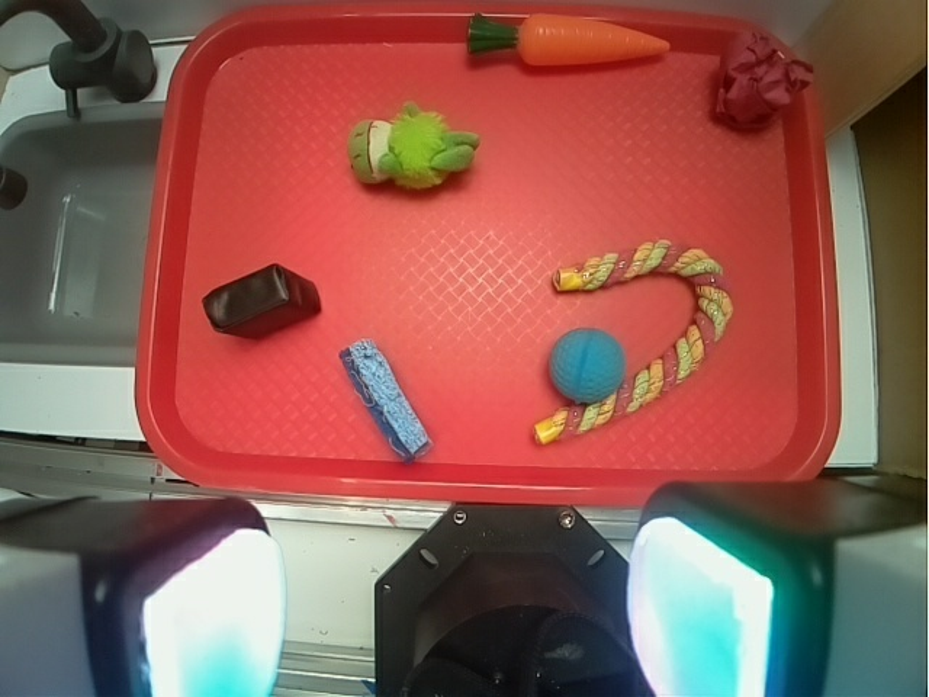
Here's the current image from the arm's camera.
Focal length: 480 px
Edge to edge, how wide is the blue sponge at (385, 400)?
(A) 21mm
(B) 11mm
(A)

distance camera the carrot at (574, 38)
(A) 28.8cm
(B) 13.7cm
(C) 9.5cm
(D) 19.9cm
(A)

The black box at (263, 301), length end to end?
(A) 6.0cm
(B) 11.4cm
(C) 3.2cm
(A)

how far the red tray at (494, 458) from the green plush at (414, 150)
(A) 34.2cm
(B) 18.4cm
(B)

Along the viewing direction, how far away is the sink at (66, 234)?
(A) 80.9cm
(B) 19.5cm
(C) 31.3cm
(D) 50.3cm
(C)

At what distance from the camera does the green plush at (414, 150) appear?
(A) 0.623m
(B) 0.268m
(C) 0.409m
(B)

